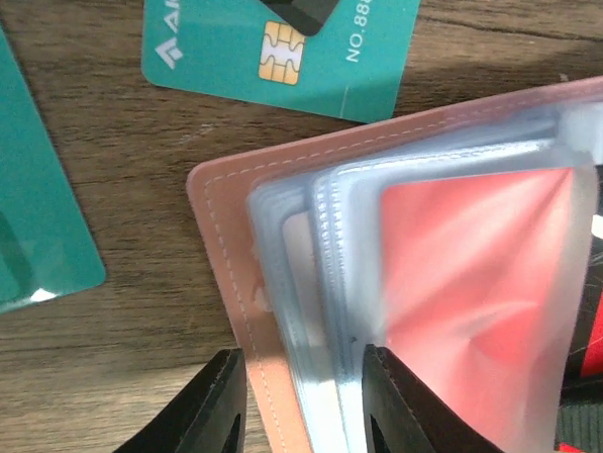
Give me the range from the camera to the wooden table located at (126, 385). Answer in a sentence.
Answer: The depth at the wooden table located at (126, 385) is 3.9 inches.
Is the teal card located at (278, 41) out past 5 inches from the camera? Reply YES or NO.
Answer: NO
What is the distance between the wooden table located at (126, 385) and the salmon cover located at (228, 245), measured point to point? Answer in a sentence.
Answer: The vector from the wooden table located at (126, 385) to the salmon cover located at (228, 245) has a length of 1.8 inches.
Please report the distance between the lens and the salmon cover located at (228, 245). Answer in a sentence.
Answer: From where the picture was taken, the salmon cover located at (228, 245) is about 3.5 inches away.
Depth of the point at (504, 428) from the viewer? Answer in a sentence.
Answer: The camera sees the point at (504, 428) at a depth of 4.2 inches.
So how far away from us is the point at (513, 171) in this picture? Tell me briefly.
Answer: The point at (513, 171) sits 3.3 inches from the camera.
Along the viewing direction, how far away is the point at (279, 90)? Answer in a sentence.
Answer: By my estimate, the point at (279, 90) is 3.3 inches from the camera.
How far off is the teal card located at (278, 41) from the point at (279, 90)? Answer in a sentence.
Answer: The segment joining the point at (279, 90) and the teal card located at (278, 41) has a length of 0.4 inches.
